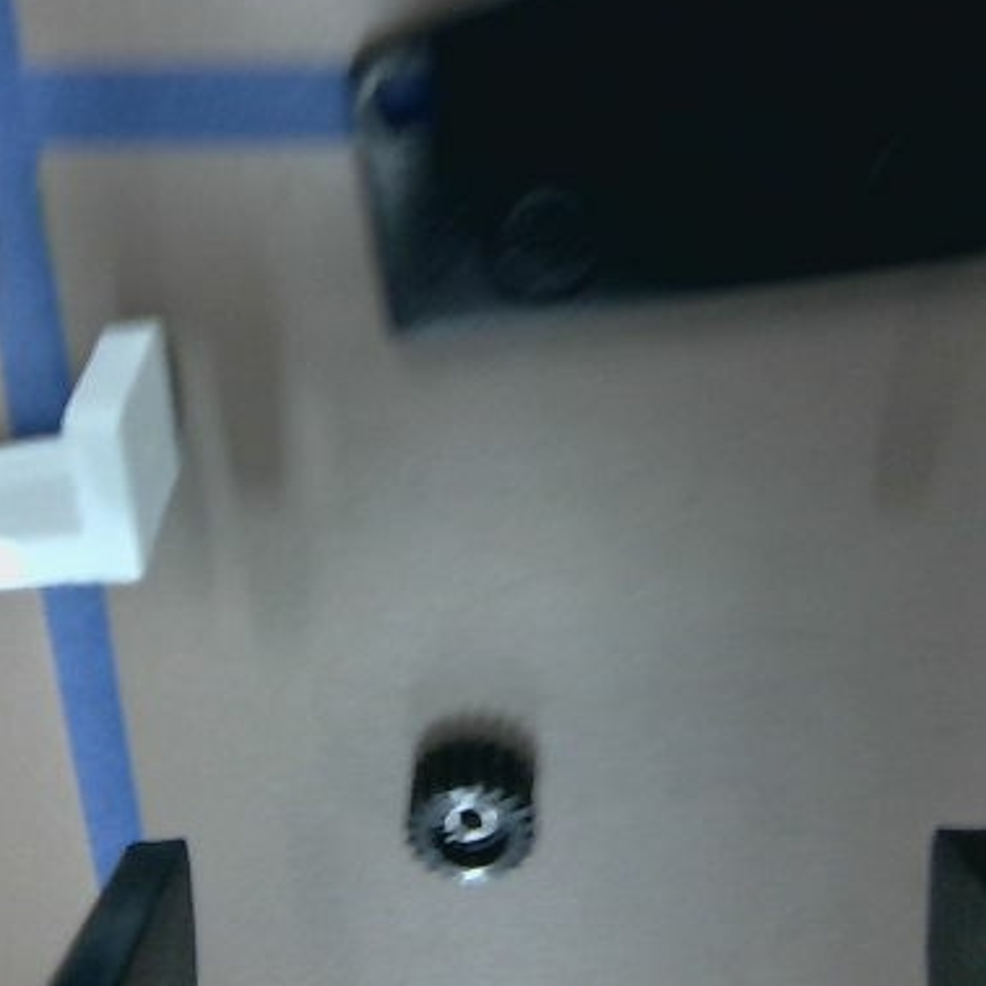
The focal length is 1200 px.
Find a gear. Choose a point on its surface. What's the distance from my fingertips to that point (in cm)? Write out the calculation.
Where the fingertips would meet: at (552, 860), depth ≈ 16.0 cm
Gear: at (472, 781), depth ≈ 19.7 cm
Ahead = object depth − fingertip depth = 19.7 − 16.0 = 3.7 cm
Right of the fingertips ≈ -1.1 cm
Down from the fingertips ≈ 0.1 cm
Straight-line distance = √(ahead² + right² + down²) = √(3.7² + (-1.1)² + 0.1²) = 3.9 cm
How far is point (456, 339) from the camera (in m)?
0.171
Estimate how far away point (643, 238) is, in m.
0.153
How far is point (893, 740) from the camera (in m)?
0.199
